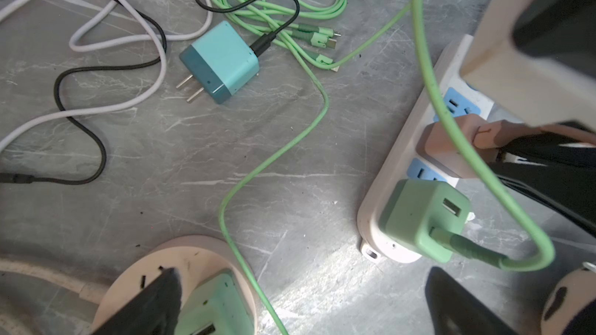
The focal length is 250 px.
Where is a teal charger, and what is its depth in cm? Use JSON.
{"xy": [221, 61], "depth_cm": 18.3}
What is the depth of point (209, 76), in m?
0.181
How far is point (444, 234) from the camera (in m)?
0.129
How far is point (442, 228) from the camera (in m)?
0.137
